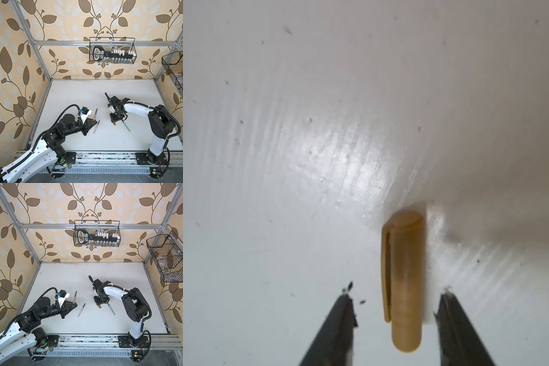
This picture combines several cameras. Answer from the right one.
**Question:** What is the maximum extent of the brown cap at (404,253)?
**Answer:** approximately 5.8 cm

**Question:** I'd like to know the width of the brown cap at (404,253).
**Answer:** approximately 1.8 cm

